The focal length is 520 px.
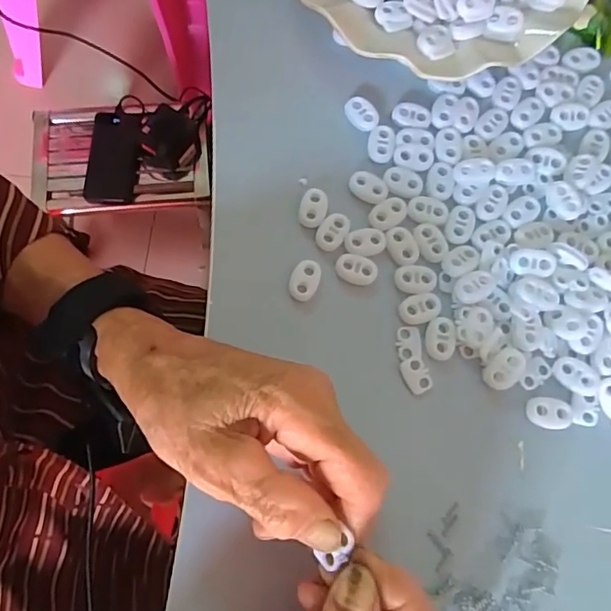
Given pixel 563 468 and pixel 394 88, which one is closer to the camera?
pixel 563 468

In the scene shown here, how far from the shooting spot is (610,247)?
0.948 feet

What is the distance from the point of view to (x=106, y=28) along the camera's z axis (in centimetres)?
137.8

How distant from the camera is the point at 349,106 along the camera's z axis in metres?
0.290

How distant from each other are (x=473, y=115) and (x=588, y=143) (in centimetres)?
6.5

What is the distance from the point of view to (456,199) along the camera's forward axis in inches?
11.33

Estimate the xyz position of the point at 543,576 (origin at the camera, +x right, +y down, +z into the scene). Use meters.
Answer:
(0.109, 0.124, 0.255)

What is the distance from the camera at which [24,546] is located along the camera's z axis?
34.8cm

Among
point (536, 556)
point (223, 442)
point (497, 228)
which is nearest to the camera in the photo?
point (223, 442)

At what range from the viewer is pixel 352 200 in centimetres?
28.5

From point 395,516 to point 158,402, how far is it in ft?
0.428

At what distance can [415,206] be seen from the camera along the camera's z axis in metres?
0.284

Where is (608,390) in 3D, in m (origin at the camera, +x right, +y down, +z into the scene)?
(0.149, 0.041, 0.272)

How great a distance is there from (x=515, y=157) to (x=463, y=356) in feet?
0.377

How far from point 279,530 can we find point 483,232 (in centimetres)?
18.5

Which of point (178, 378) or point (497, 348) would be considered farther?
point (497, 348)

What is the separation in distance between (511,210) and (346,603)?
0.209m

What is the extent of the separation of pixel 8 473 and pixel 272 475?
195mm

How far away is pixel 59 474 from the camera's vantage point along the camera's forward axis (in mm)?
334

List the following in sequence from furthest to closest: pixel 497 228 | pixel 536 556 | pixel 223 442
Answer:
pixel 497 228 > pixel 536 556 > pixel 223 442

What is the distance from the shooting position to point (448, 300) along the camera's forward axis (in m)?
0.281

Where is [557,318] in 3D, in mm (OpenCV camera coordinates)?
(128, 6, 277)

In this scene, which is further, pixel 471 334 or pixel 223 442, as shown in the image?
pixel 471 334
